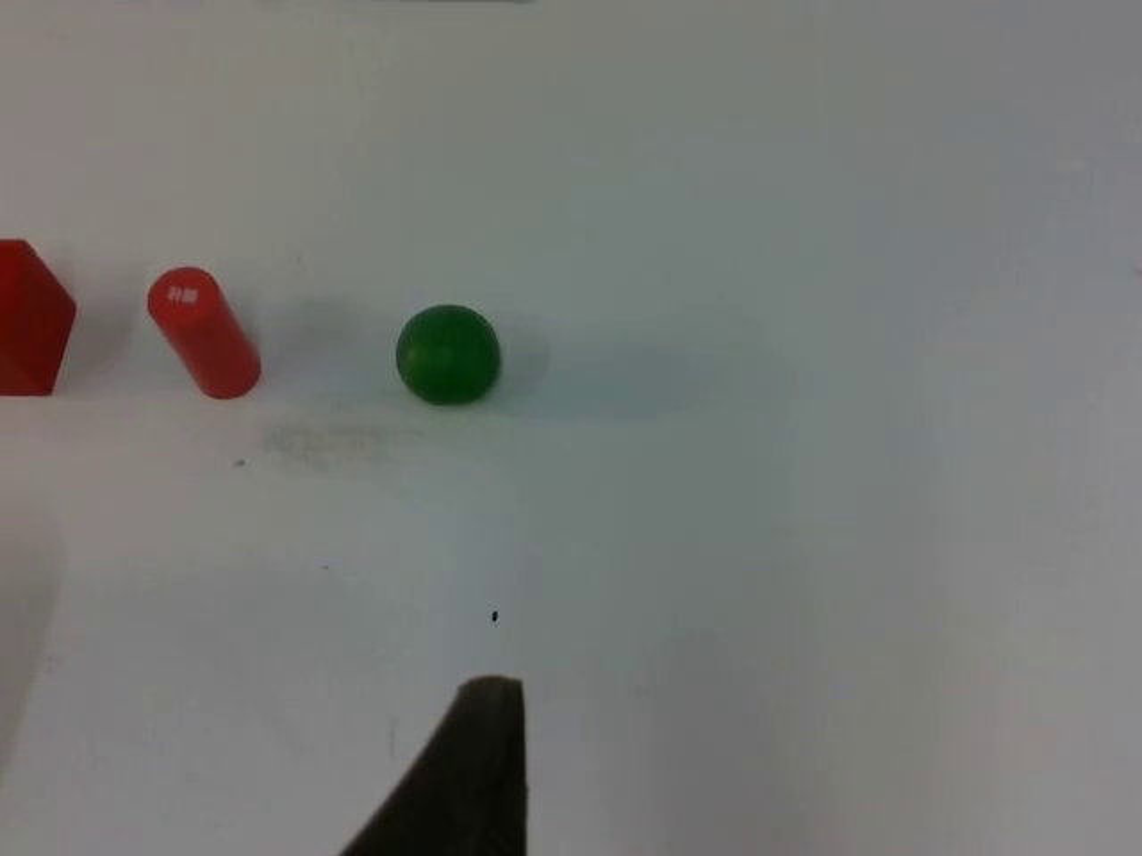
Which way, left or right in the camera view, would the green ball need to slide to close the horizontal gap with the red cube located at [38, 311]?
Left.

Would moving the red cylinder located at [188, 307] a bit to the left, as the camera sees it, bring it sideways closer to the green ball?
No.

